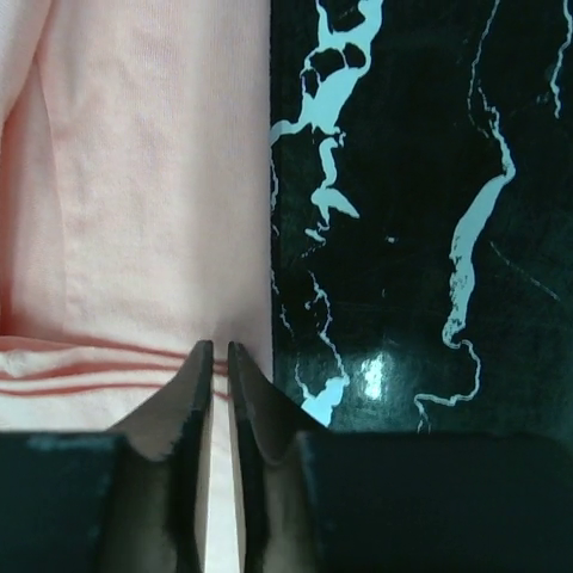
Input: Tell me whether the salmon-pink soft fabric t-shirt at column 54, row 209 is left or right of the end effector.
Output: left
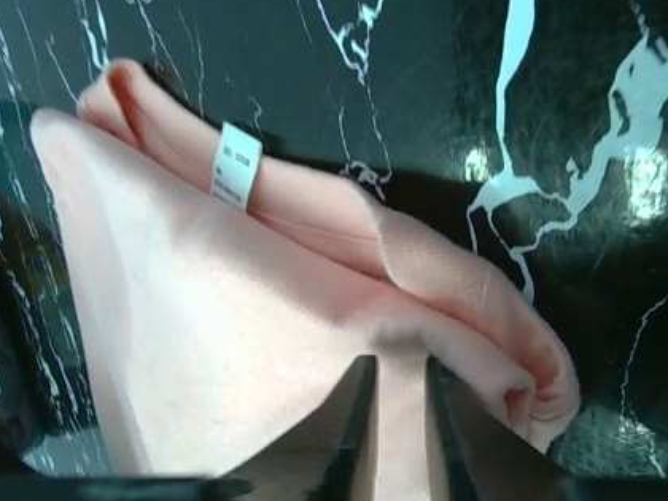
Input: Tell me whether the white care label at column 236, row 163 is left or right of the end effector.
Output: left
